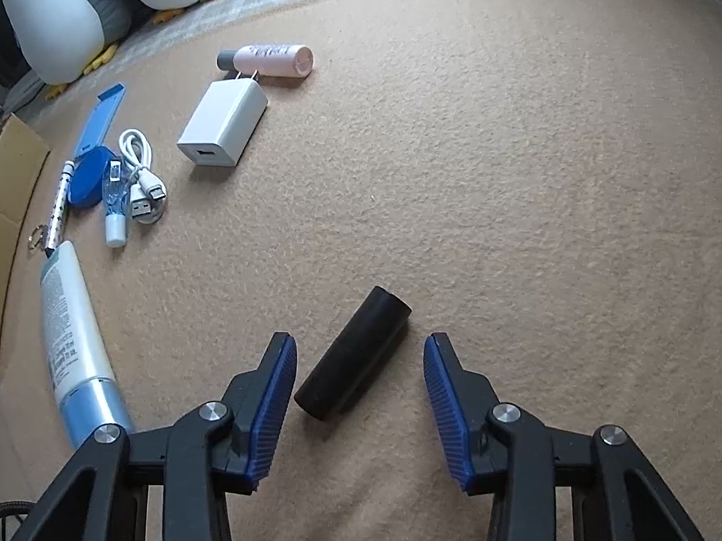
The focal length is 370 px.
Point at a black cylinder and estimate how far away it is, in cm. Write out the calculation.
Location: (358, 353)
Edges: (312, 416), (398, 298)
Span in pixels = √((398 - 312)² + (416 - 298)²) = 146 px
Real span ≈ 5.0 cm
Depth = focal length · real span / span in pixels = 370 · 5.0 / 146 = 12.7 cm
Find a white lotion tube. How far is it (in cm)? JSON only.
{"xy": [87, 394], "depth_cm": 12.5}
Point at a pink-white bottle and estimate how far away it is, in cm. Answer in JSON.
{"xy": [292, 61], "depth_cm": 18.8}
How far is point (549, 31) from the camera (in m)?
0.181
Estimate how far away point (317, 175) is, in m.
0.172
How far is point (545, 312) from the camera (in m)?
0.125
